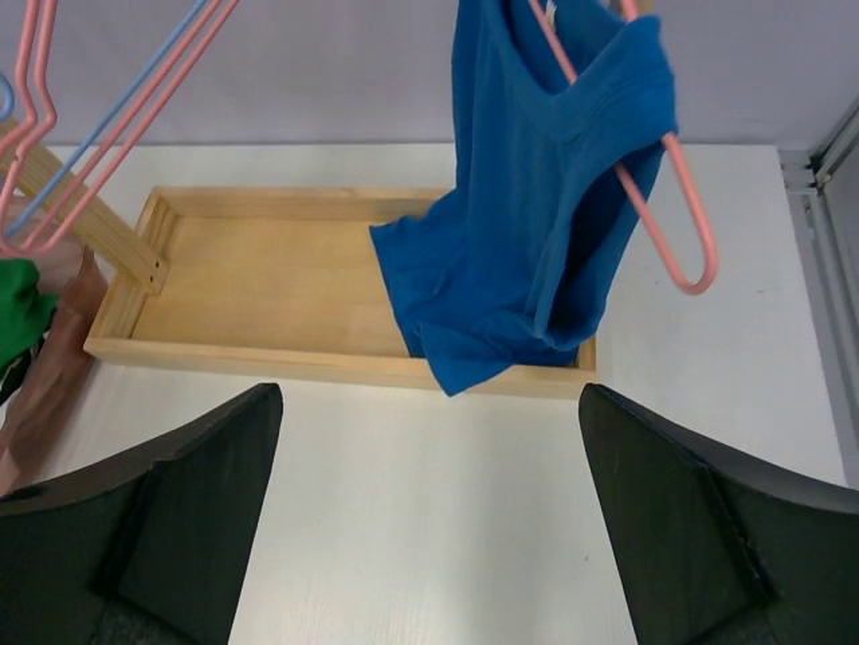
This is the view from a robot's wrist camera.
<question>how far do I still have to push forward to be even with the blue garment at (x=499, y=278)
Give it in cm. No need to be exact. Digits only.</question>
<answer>33</answer>
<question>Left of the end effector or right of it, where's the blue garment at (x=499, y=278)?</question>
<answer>right</answer>
